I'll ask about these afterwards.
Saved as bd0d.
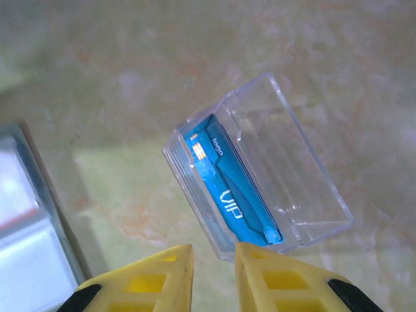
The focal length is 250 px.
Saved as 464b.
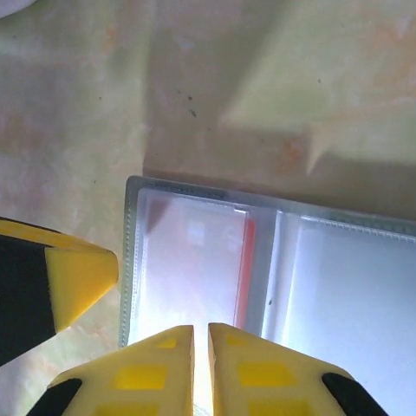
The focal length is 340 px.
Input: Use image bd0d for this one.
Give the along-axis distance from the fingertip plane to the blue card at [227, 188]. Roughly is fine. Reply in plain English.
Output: I'd say 8 centimetres.
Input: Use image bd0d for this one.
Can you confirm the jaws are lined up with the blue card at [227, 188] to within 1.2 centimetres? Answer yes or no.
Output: no
